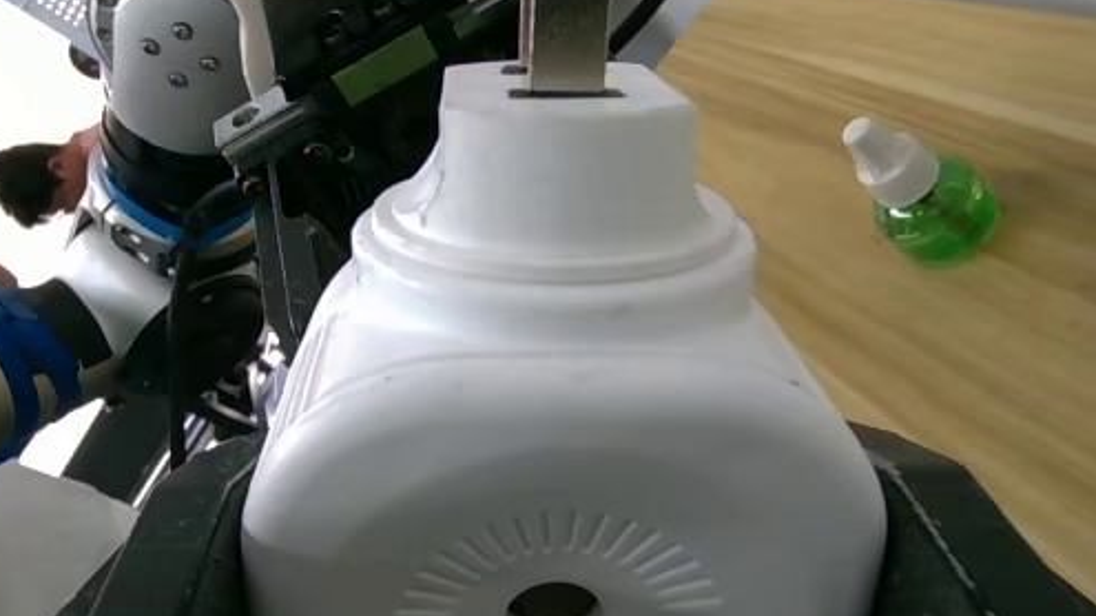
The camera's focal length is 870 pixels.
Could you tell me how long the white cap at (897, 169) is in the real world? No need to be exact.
approx. 5 centimetres
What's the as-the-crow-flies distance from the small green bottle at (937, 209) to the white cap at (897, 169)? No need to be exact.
approx. 3 centimetres
